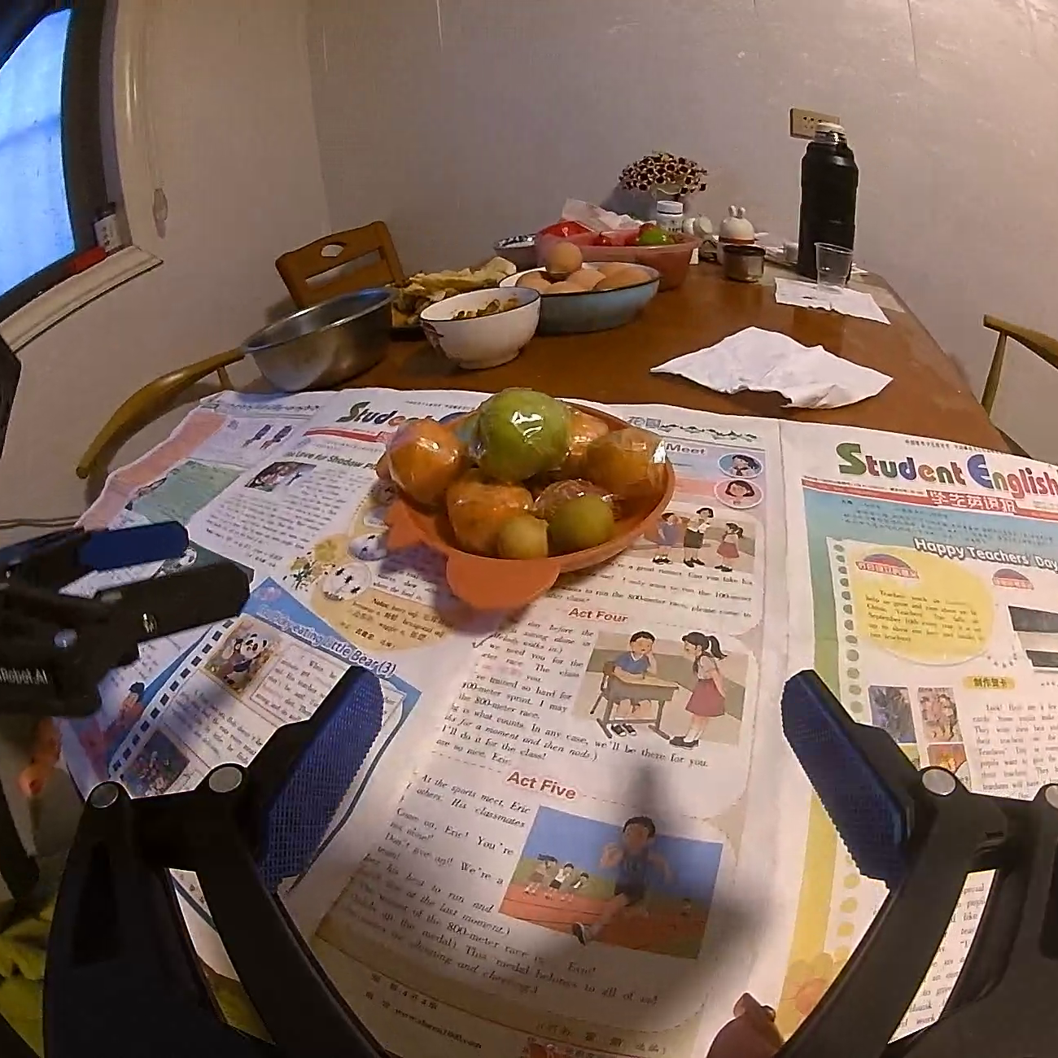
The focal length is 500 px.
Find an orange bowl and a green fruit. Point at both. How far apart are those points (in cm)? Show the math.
Orange bowl: at (485, 582), depth ≈ 19.4 cm
Green fruit: at (521, 424), depth ≈ 21.7 cm
Offset across the image ≈ 6.9 cm
Depth offset = 21.7 - 19.4 = 2.3 cm
Straight-line distance = √(offset across the image² + depth offset²) = √(6.9² + 2.3²) = 7.3 cm
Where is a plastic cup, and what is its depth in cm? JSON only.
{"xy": [832, 259], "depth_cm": 61.9}
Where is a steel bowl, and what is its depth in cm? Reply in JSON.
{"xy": [335, 339], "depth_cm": 41.4}
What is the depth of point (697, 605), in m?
0.210
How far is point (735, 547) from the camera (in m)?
0.235
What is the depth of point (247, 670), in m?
0.194
